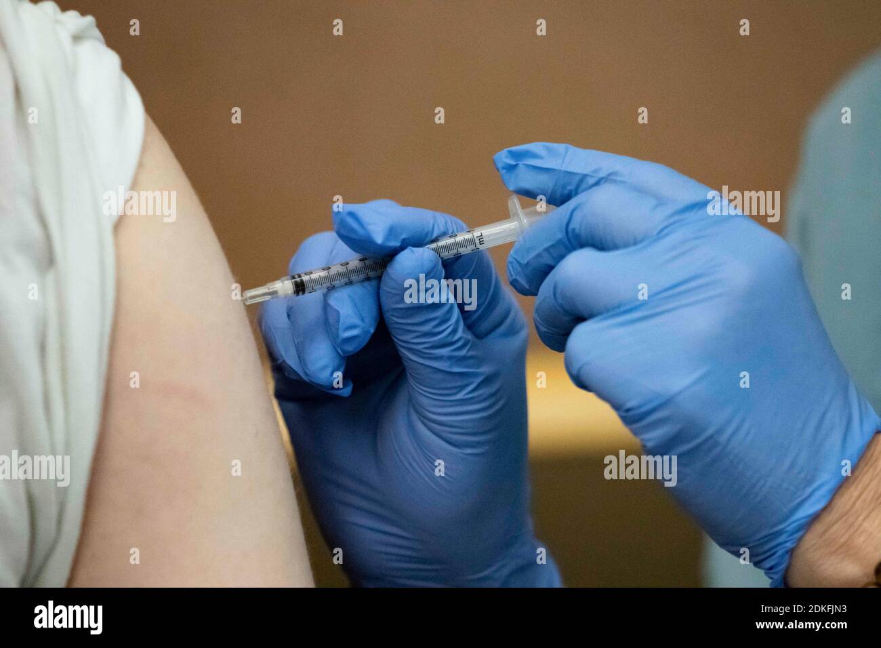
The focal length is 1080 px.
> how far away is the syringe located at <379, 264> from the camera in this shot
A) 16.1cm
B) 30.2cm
B
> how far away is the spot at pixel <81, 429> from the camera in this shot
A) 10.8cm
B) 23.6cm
B
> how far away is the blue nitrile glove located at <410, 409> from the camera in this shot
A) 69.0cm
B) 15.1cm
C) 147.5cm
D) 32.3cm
D
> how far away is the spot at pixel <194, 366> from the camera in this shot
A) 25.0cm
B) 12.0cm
A
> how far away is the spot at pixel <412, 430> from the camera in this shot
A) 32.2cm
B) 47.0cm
A
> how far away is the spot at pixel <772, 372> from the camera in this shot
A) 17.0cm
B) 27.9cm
B
